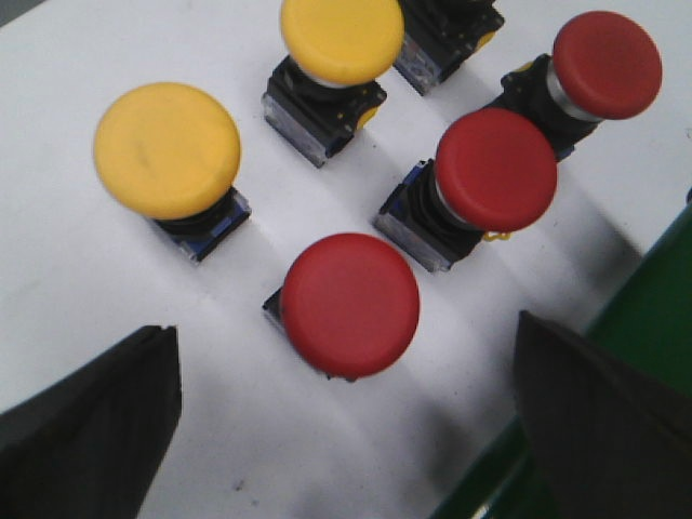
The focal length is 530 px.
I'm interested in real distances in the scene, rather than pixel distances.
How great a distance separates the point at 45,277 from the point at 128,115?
0.09 m

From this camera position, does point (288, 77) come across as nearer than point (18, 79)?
Yes

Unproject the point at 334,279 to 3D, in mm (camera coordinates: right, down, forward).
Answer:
(-3, 12, 141)

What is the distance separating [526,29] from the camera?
0.26 m

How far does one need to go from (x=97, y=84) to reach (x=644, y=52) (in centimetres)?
20.5

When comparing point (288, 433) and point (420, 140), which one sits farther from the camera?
point (420, 140)

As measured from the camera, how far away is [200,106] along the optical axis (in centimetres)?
14.6

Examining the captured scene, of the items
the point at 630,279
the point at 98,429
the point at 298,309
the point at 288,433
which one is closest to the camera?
the point at 98,429

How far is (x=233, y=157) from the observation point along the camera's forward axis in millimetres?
146

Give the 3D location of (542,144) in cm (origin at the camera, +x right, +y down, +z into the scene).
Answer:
(5.9, -2.8, 16.1)

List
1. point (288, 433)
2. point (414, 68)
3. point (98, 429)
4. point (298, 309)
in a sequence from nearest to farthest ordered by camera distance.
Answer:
point (98, 429) → point (298, 309) → point (288, 433) → point (414, 68)

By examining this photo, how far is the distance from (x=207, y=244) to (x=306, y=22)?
0.273 feet

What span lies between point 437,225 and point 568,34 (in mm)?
75

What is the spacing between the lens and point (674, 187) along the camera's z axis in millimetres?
256

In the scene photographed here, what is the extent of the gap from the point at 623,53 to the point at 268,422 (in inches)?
7.03

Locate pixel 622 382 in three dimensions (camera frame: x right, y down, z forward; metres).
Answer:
(0.041, 0.022, 0.079)

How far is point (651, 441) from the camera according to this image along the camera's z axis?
7.0cm

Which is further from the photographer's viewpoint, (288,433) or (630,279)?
(288,433)

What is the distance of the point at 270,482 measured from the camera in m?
0.20

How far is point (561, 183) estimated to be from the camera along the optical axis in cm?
24.6

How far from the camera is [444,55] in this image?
214mm

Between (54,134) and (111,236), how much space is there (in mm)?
47

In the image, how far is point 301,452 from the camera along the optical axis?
20.0 centimetres
